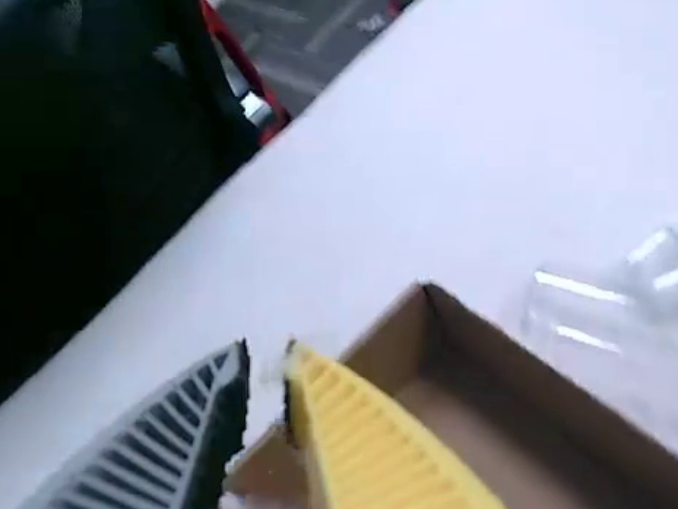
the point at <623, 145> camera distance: 38 cm
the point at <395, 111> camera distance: 45 cm
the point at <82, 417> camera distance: 39 cm
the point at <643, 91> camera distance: 40 cm
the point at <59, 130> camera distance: 49 cm
